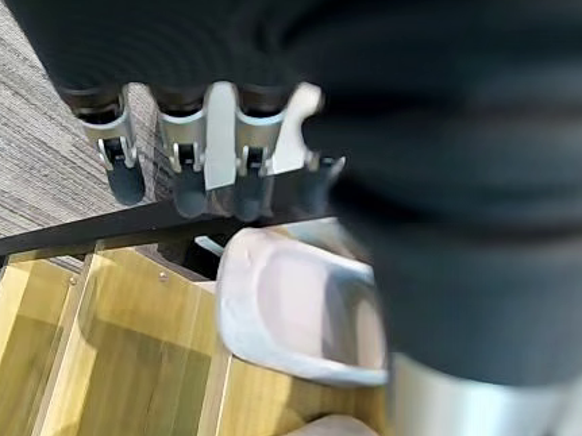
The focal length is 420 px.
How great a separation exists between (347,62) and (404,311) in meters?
0.038

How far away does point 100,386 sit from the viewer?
0.341 metres

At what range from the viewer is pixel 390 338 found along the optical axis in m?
0.075

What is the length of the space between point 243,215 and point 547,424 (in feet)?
0.422

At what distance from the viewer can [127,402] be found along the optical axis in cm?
36.1

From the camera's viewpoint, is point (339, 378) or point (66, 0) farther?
point (339, 378)

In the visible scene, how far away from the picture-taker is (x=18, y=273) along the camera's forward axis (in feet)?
1.531

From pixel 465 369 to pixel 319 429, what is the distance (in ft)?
0.689

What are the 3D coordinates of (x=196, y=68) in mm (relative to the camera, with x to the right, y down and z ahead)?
(-17, -27, 78)

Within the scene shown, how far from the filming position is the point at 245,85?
0.092 metres

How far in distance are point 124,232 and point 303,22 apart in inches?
10.96

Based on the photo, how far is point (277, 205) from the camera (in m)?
0.230

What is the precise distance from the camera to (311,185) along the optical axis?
0.140 m

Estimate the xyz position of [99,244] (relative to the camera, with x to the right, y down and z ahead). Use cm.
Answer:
(-15.6, 2.2, 33.2)

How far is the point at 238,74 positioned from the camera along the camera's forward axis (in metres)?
0.080

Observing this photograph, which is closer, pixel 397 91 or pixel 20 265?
pixel 397 91

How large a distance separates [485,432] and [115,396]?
0.362 meters

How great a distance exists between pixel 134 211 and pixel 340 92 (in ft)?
0.912

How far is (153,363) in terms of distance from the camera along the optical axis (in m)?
0.388

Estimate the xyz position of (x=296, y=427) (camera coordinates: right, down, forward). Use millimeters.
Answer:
(4, 130, 249)

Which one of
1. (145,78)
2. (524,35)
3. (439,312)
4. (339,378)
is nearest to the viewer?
(524,35)

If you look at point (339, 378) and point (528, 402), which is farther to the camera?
point (339, 378)

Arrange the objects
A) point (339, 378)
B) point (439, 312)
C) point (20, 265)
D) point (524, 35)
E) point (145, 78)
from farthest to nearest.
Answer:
point (20, 265) > point (339, 378) > point (145, 78) > point (439, 312) > point (524, 35)
